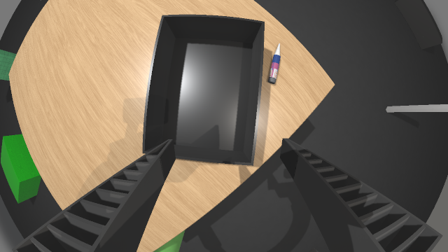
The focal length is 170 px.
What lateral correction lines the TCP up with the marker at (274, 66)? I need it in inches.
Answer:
Right 3.8 inches
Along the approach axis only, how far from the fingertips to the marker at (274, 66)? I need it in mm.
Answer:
About 210 millimetres
